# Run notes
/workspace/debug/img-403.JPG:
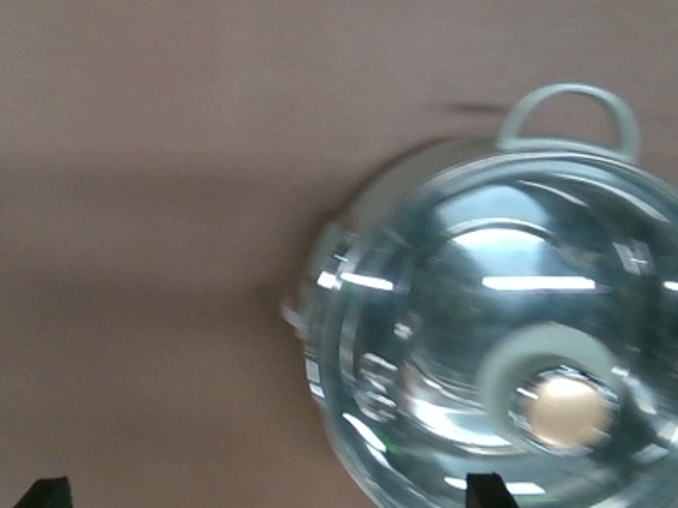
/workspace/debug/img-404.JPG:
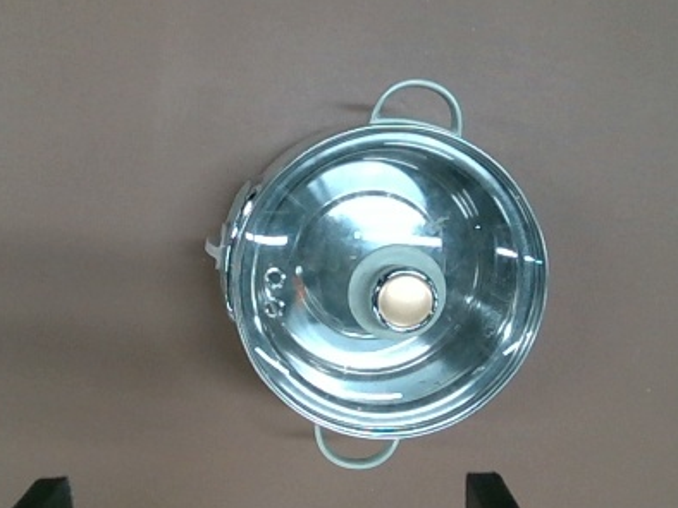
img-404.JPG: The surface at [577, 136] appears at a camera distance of twenty-five inches.
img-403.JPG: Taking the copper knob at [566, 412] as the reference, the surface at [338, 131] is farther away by six inches.
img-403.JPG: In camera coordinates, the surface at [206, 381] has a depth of twenty inches.
